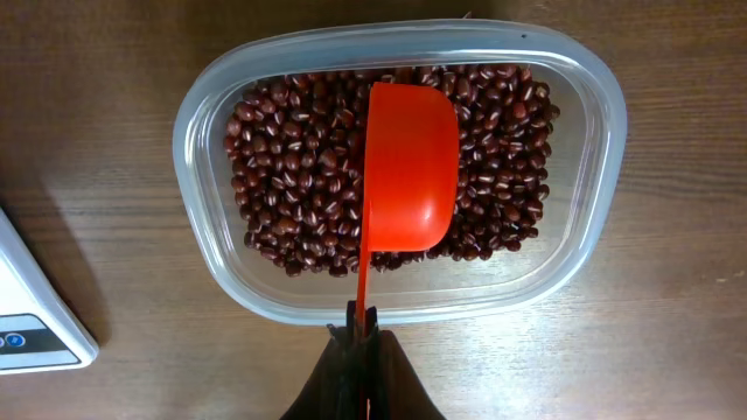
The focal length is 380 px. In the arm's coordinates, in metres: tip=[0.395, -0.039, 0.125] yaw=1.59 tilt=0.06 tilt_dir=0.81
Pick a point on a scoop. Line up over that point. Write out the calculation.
Scoop: pixel (411, 168)
Where the gripper would land: (363, 210)
Gap right in the image: about 0.015 m
Gap up in the image: about 0.031 m
Image right, in the arm's axes = (cos(yaw), sin(yaw)) = (cos(1.59), sin(1.59)) = (-0.019, 1.000)
Image up, in the arm's axes = (-sin(yaw), cos(yaw)) = (-1.000, -0.019)
Move = gap right * image right + gap up * image up = 0.015 * (-0.019, 1.000) + 0.031 * (-1.000, -0.019) = (-0.031, 0.014) m
New position = tip + move = (0.395, -0.039) + (-0.031, 0.014) = (0.364, -0.025) m
Distance to move = sqrt((-0.031)^2 + 0.014^2) = 0.034 m
Lined up to begin with (within 0.02 m)? 0.034 >= 0.02, so no
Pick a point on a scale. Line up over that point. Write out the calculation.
Scale: pixel (48, 343)
Where the gripper would land: (363, 210)
Gap right in the image: about -0.209 m
Gap up in the image: about -0.120 m
Image right, in the arm's axes = (cos(yaw), sin(yaw)) = (cos(1.59), sin(1.59)) = (-0.019, 1.000)
Image up, in the arm's axes = (-sin(yaw), cos(yaw)) = (-1.000, -0.019)
Move = gap right * image right + gap up * image up = -0.209 * (-0.019, 1.000) + (-0.120) * (-1.000, -0.019) = (0.124, -0.207) m
New position = tip + move = (0.395, -0.039) + (0.124, -0.207) = (0.519, -0.246) m
Distance to move = sqrt(0.124^2 + (-0.207)^2) = 0.241 m
Lined up to begin with (within 0.02 m)? 0.241 >= 0.02, so no
